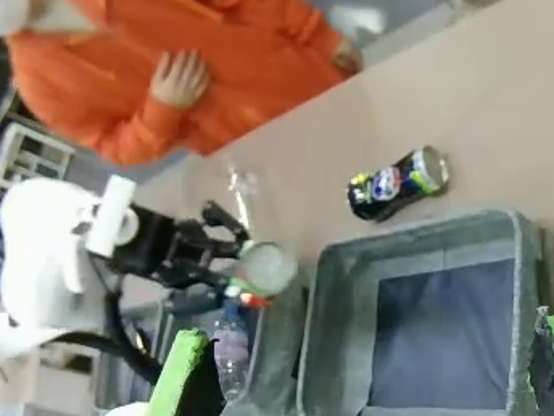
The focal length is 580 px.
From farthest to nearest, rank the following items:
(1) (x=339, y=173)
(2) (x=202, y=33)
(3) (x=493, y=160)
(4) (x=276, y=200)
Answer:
(2) (x=202, y=33)
(4) (x=276, y=200)
(1) (x=339, y=173)
(3) (x=493, y=160)

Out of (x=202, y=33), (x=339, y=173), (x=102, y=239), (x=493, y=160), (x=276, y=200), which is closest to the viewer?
(x=102, y=239)

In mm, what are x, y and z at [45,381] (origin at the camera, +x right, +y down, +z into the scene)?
(-1199, 873, 2775)

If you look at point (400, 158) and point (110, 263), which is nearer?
point (110, 263)

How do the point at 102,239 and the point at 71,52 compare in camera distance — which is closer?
the point at 102,239

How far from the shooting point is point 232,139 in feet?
4.049

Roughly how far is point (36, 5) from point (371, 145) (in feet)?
2.130

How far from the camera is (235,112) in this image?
1.209m

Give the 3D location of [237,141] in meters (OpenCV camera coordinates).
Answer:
(-0.081, -0.134, 1.186)

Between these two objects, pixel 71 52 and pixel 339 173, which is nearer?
pixel 339 173

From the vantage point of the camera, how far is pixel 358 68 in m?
1.339

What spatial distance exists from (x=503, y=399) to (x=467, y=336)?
8.5cm

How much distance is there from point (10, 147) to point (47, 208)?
17.154 feet

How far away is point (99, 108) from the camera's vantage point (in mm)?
1137

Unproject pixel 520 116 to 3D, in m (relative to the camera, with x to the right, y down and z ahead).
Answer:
(0.287, -0.109, 0.648)

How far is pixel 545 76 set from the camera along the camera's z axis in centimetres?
63.8

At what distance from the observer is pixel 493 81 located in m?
0.702

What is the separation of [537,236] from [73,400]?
286.7 centimetres

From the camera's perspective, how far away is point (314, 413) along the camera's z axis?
0.662m

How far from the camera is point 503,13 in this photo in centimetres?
72.3

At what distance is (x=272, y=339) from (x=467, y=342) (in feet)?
0.828

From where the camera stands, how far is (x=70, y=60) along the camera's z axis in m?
1.060

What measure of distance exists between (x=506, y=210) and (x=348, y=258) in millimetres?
248
